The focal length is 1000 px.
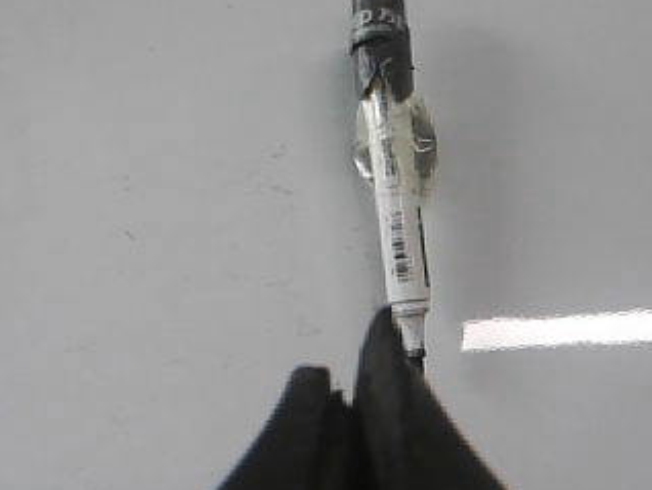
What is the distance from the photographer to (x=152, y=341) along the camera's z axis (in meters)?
0.360

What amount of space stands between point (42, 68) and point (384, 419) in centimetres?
30.4

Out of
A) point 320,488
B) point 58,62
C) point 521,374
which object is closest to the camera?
point 320,488

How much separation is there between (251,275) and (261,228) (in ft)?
0.058

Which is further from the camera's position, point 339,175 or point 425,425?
point 339,175

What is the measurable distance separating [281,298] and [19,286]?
9.4 centimetres

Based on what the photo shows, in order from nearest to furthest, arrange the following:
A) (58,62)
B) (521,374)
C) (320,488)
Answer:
1. (320,488)
2. (521,374)
3. (58,62)

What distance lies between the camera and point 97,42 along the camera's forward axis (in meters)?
0.379

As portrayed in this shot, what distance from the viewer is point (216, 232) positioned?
0.366 m

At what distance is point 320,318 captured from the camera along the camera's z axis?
0.360m

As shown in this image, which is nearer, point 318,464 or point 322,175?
point 318,464

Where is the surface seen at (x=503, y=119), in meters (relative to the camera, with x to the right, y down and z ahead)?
(0.066, -0.046, 0.368)

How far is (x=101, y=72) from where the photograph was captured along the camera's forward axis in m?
0.377

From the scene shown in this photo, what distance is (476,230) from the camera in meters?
0.362

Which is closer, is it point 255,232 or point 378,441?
point 378,441

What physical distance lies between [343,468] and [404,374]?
1.2 centimetres

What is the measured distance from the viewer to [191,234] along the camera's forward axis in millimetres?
366

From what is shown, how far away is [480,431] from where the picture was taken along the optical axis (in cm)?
35.1

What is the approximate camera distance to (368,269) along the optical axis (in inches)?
14.24

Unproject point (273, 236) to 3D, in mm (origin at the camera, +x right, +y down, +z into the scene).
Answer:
(-19, -3, 365)

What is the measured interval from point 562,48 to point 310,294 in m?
0.131

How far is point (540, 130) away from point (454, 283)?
0.215 ft

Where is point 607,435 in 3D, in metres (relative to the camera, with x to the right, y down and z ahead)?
(0.098, 0.066, 0.348)
